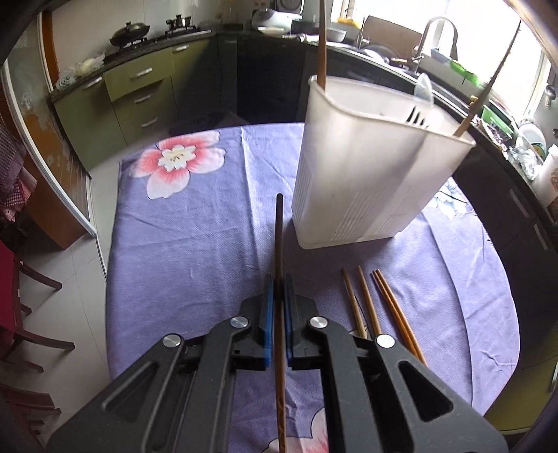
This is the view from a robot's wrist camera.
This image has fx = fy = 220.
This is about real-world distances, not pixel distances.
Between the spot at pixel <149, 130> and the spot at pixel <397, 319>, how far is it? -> 1858 millimetres.
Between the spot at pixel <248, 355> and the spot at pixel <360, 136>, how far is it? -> 116 millimetres.
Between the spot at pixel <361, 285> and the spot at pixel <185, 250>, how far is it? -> 192 millimetres.
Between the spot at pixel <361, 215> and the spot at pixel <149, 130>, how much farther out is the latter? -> 1180 millimetres.
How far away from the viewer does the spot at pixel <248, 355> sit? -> 64 millimetres.
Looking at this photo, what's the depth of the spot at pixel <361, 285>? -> 210 millimetres.
